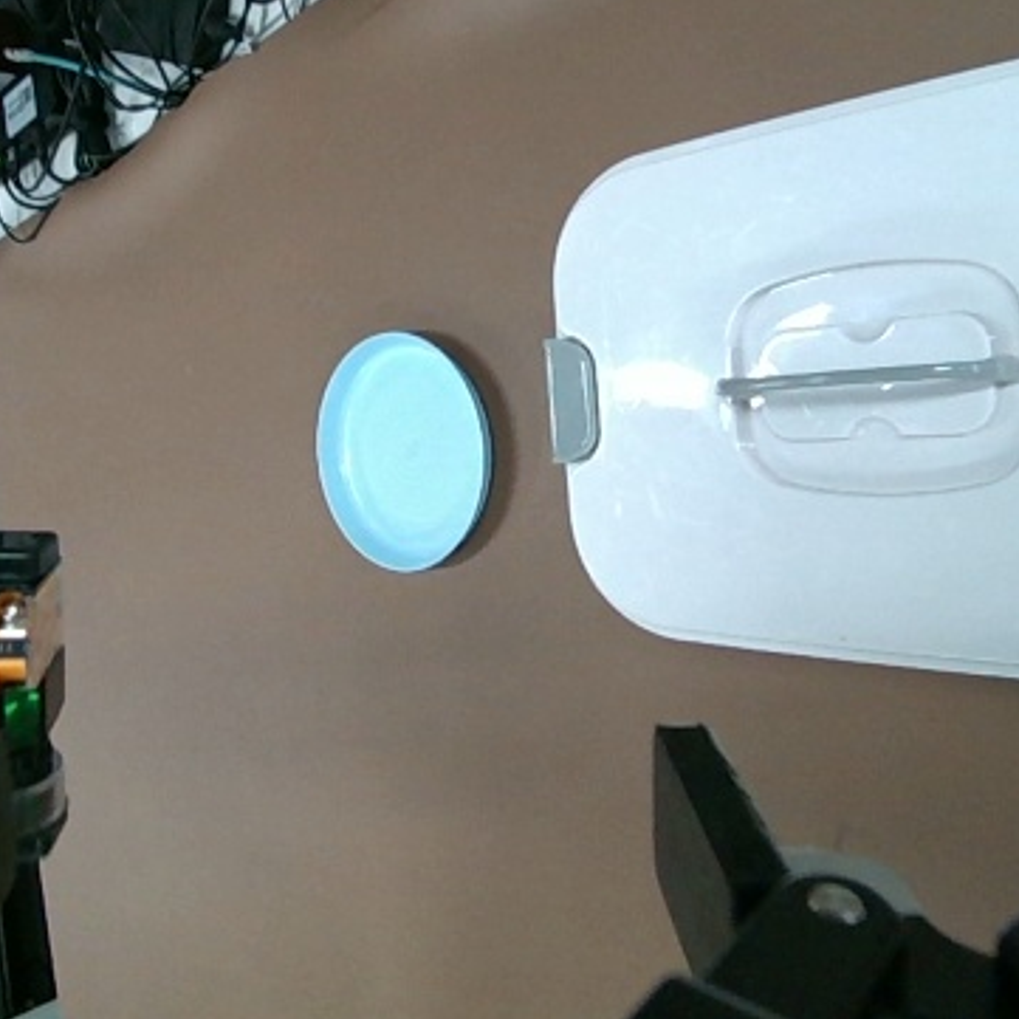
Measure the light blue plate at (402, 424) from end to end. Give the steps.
Physical size ~ 18.1 cm
Edges: (403, 334), (403, 571)
Size in pixels = 571 - 334 = 237 px
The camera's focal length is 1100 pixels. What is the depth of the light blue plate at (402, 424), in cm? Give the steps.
Distance from the camera = focal length * physical size / size in pixels = 1100 * 18.1 / 237 = 84.0 cm
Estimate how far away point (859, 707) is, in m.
0.61
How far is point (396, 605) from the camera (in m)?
0.86
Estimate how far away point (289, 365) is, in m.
0.95
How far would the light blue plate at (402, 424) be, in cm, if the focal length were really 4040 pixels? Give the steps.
Distance from the camera = focal length * physical size / size in pixels = 4040 * 18.1 / 237 = 308.5 cm
